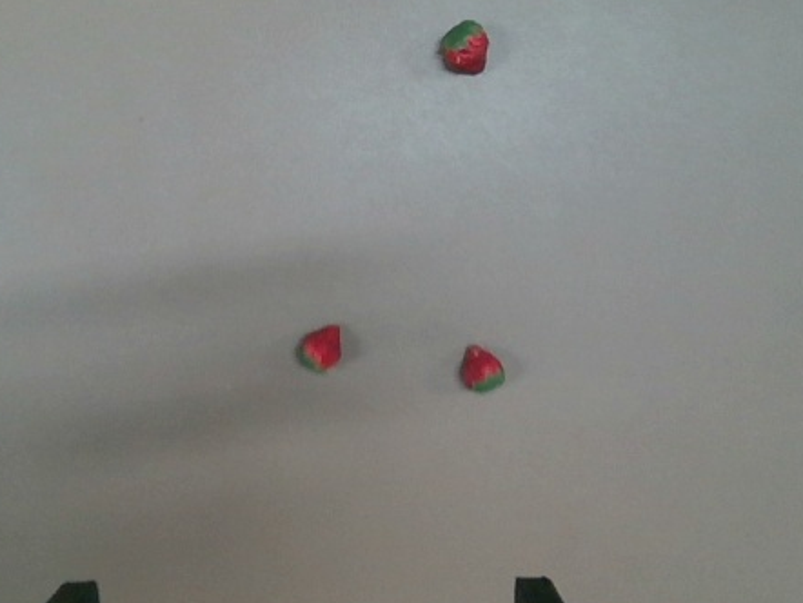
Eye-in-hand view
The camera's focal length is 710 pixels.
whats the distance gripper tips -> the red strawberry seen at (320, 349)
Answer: roughly 38.3 cm
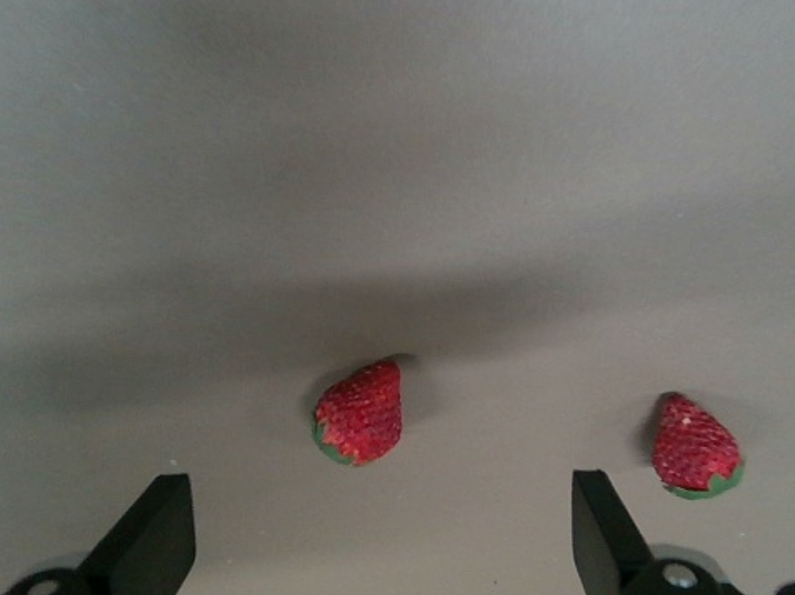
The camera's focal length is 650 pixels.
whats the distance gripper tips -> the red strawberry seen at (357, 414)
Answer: roughly 6.0 cm
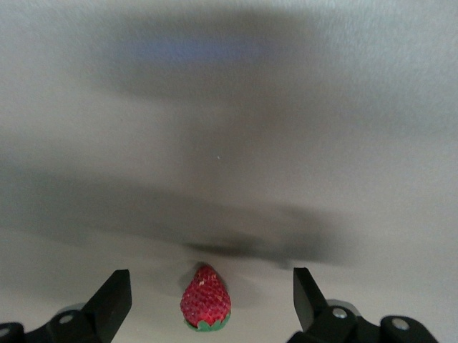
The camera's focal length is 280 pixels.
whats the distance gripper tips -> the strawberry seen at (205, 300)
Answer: roughly 1.6 cm
